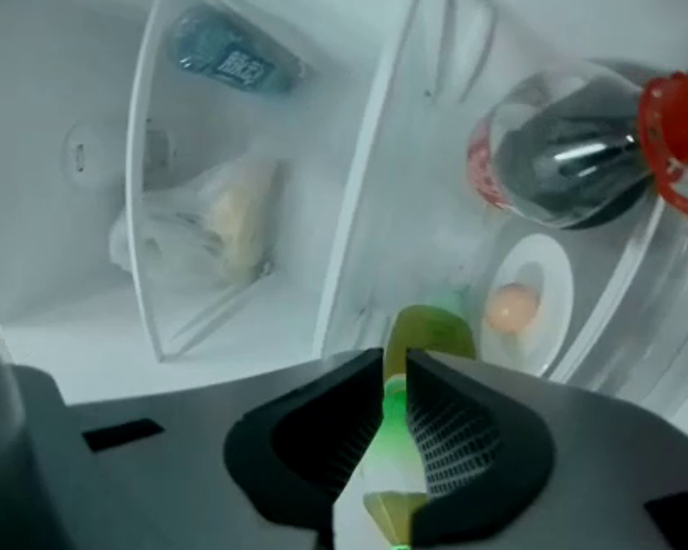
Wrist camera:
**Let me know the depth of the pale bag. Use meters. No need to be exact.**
The z-distance from the camera to the pale bag is 0.38 m.

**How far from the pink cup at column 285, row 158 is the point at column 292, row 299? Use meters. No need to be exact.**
The camera can't see the pink cup from here.

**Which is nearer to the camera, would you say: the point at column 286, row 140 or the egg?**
Comparing how far the point at column 286, row 140 and the egg are from the camera, the nearer is the egg.

